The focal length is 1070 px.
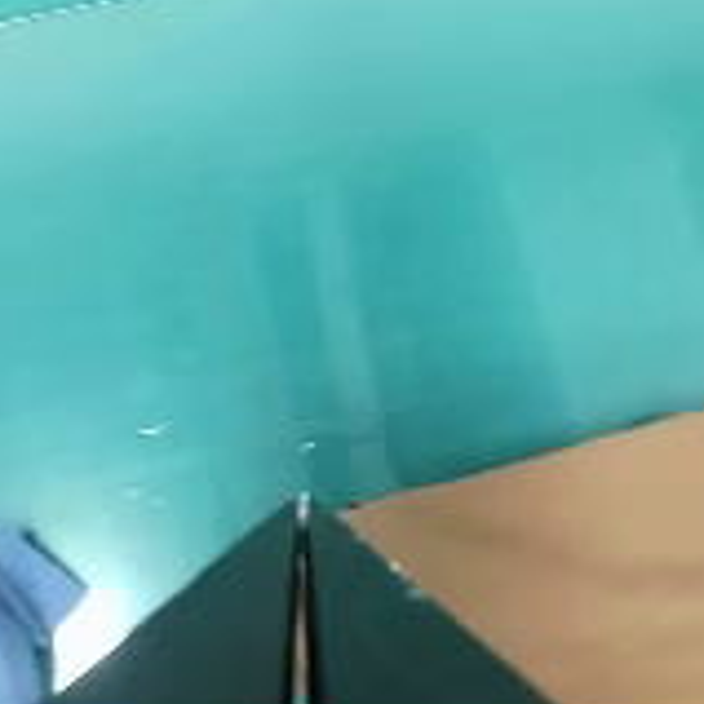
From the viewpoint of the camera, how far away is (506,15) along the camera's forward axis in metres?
0.58

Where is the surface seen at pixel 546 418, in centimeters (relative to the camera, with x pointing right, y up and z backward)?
(9.4, -3.2, -51.7)

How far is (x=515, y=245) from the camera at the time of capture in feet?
1.78

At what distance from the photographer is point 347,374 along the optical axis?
1.702ft

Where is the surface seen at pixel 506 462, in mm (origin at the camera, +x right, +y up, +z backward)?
(74, -53, -511)

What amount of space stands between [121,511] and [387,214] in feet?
0.65

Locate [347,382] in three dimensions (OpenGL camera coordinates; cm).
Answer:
(-0.2, -1.5, -51.8)

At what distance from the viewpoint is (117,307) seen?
519 millimetres

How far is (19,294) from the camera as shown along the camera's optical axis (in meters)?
0.52

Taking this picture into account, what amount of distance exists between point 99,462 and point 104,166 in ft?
0.50

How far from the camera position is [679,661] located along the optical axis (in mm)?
478

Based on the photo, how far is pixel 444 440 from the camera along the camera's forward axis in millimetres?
512

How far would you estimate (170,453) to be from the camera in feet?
1.65

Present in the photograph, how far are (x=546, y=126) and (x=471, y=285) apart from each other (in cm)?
10.0

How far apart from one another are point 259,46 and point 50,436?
23.2cm

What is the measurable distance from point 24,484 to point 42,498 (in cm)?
1.1

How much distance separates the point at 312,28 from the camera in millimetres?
569

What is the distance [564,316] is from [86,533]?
25.4cm
